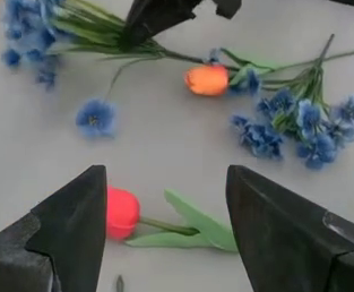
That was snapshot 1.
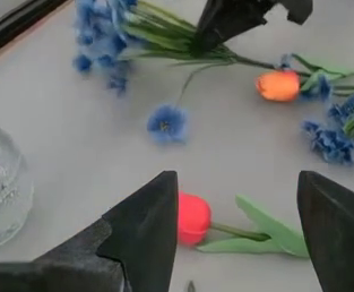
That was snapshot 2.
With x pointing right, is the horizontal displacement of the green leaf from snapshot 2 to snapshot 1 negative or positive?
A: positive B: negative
B
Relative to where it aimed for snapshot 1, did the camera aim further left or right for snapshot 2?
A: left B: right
A
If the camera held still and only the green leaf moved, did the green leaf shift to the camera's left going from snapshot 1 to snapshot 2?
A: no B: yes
A
